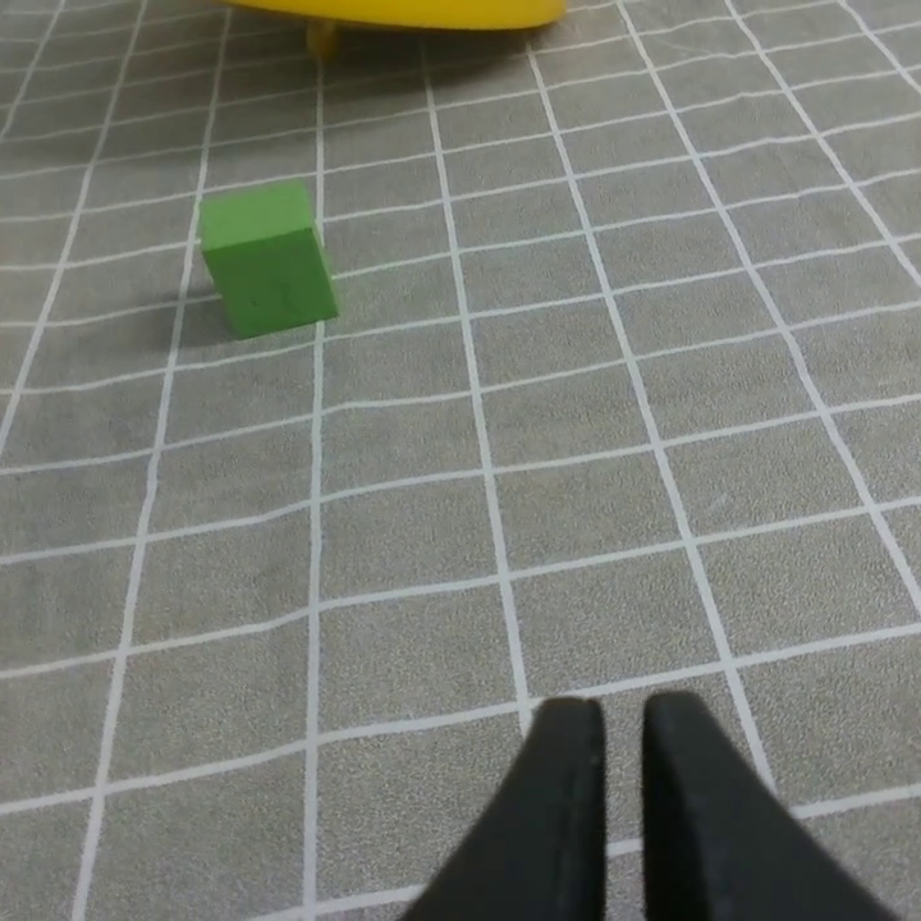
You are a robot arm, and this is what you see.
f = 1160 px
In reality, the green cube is 4 cm wide.
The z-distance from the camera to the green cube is 38 cm.
